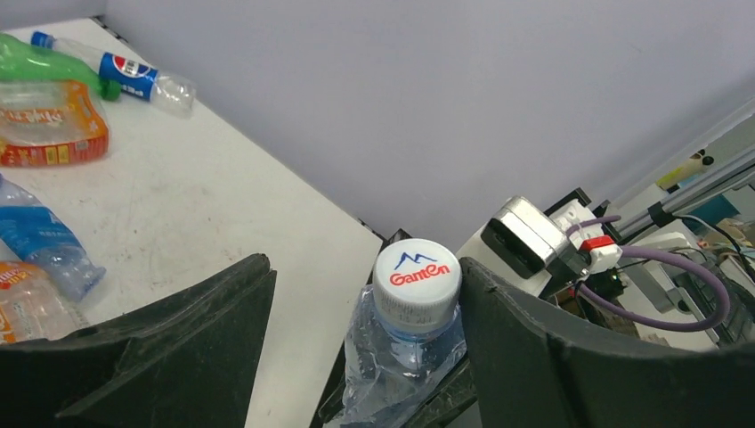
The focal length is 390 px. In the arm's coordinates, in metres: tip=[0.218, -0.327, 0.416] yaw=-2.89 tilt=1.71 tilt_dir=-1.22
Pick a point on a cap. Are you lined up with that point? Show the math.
Cap: at (418, 269)
Where the gripper would land, going straight down: (362, 262)
Gap right in the image ~ 0.015 m
Gap up in the image ~ -0.007 m
Image right, in the arm's axes = (cos(yaw), sin(yaw)) = (cos(-2.89), sin(-2.89)) = (-0.969, -0.249)
Image up, in the arm's axes = (-sin(yaw), cos(yaw)) = (0.249, -0.969)
Move = gap right * image right + gap up * image up = 0.015 * (-0.969, -0.249) + (-0.007) * (0.249, -0.969) = (-0.016, 0.003) m
Goal = tip + move = (0.218, -0.327) + (-0.016, 0.003) = (0.202, -0.324) m
Distance to move = sqrt((-0.016)**2 + 0.003**2) = 0.016 m
Lined up (within 0.02 m)? 0.016 < 0.02, so yes
